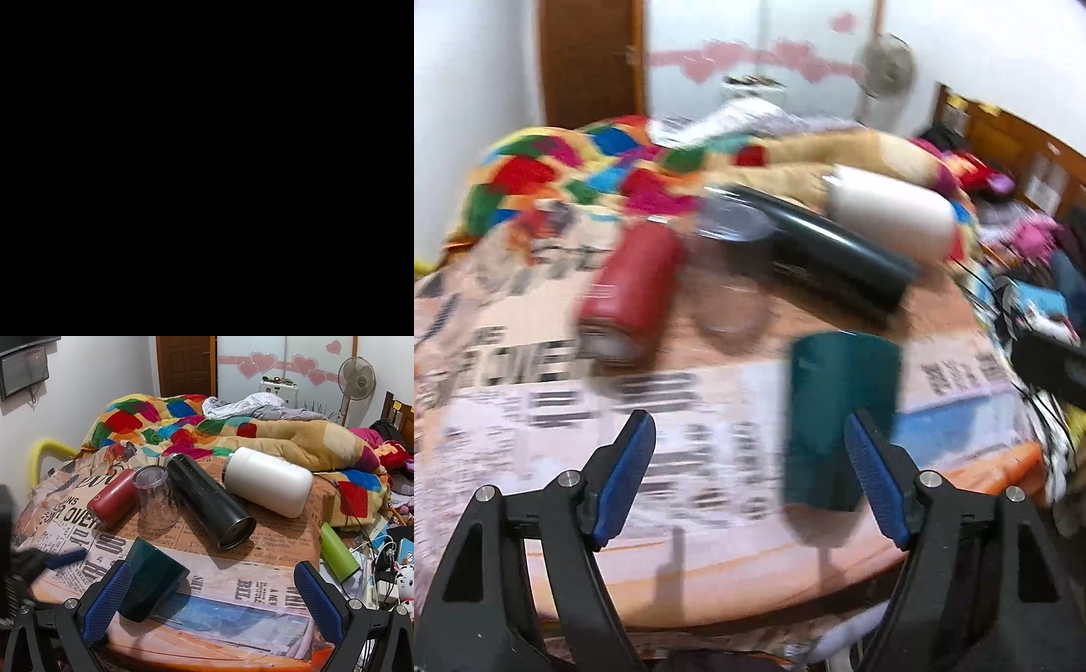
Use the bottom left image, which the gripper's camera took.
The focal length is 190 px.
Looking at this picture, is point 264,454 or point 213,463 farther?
point 213,463

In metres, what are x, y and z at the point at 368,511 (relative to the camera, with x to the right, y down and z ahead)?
(0.501, 0.019, 0.446)

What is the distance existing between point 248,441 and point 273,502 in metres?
0.44

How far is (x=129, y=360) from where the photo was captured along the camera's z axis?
68.21 inches

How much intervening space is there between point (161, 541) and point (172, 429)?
0.65 meters

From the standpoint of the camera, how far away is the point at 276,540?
276 millimetres

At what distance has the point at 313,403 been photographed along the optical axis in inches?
65.55

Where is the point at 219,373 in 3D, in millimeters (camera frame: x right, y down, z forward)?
(127, -1402, 1741)

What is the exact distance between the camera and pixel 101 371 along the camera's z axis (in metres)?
1.38

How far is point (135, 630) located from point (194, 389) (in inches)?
112.85

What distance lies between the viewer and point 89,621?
0.06 meters

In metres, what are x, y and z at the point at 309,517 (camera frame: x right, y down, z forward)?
(0.180, 0.022, 0.307)

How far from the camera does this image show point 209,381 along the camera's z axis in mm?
2304

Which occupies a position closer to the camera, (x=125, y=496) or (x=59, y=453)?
(x=125, y=496)

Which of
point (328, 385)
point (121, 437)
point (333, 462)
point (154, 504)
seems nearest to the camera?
point (154, 504)

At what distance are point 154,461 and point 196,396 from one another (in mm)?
688

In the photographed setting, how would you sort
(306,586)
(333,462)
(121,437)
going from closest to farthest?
(306,586), (333,462), (121,437)

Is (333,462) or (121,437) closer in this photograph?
(333,462)

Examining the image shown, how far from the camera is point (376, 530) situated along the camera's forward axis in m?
0.49

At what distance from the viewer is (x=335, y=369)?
1.32m

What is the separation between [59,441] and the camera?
1.13 metres

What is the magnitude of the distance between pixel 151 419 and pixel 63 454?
0.95m

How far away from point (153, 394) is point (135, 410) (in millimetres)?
2166
